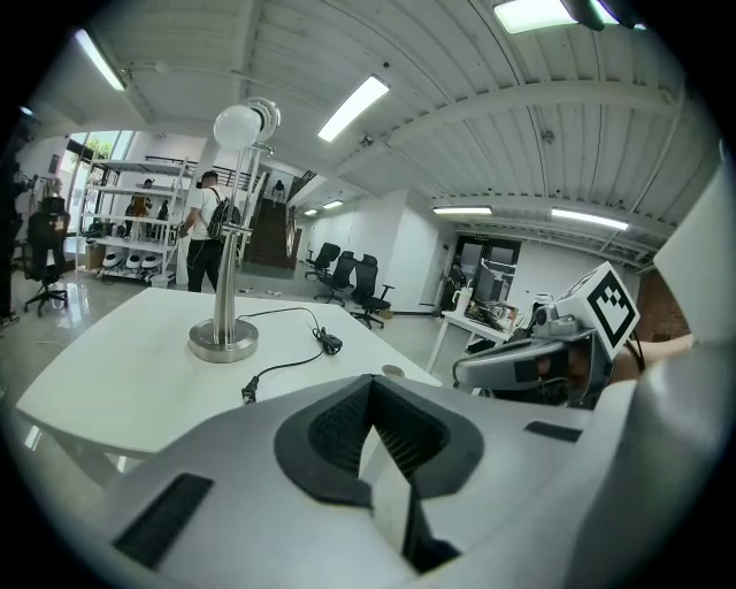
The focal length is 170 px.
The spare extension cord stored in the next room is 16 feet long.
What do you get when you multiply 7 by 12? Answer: Multiplying 7 by 12 gives 84.
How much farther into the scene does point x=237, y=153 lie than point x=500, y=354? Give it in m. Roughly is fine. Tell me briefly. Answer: 4.5 m.
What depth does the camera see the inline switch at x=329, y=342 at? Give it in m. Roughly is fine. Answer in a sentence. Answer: It's about 0.4 m away.
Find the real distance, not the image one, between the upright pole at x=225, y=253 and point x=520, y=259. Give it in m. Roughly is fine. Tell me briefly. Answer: ~5.2 m
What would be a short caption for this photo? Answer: Gripper at a white table
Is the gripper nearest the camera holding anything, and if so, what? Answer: No, it doesn't appear to be holding any object.
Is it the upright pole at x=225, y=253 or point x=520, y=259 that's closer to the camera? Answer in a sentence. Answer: The upright pole at x=225, y=253 is nearer the lens.
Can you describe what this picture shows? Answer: A fisheye view of a bright, white-walled workspace with a metal stand and round bulb on a white table, office chairs, shelves and people in the background.
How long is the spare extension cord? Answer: The spare extension cord is 16 feet long.
